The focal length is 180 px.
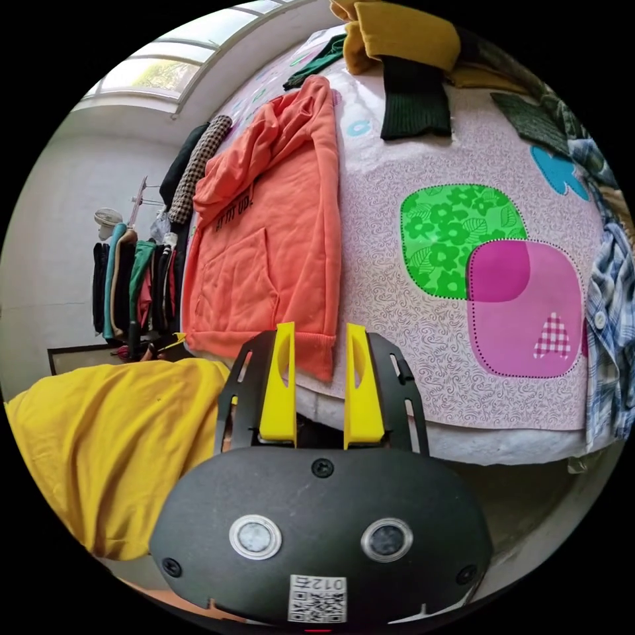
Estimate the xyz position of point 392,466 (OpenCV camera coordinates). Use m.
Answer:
(0.022, 0.043, 0.043)

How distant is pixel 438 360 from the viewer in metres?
0.152

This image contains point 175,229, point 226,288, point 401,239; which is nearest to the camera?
point 401,239

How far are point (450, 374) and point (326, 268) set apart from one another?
0.544ft

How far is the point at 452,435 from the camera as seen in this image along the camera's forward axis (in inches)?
5.52

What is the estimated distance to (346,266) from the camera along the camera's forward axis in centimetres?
21.7

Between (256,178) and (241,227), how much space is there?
0.120m

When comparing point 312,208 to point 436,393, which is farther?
point 312,208

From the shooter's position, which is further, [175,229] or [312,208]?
[175,229]

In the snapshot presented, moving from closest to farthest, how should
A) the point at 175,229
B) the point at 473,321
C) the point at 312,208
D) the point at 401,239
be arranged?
the point at 473,321 → the point at 401,239 → the point at 312,208 → the point at 175,229

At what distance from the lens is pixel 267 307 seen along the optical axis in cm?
27.8

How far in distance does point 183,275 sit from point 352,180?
77.9 cm

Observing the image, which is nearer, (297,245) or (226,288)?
(297,245)

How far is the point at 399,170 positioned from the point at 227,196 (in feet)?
1.190

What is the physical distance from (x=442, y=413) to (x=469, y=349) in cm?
6.7

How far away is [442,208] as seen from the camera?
14.7cm

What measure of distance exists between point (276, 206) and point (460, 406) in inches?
14.70

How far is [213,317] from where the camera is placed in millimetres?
388

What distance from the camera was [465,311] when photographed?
13.9 centimetres

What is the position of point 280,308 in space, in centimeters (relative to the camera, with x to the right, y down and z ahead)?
(-5.5, -2.1, 26.3)

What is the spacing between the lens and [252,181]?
0.315m

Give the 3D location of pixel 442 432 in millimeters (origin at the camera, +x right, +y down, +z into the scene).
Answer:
(128, 113, 146)

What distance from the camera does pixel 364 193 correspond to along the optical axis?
0.199m
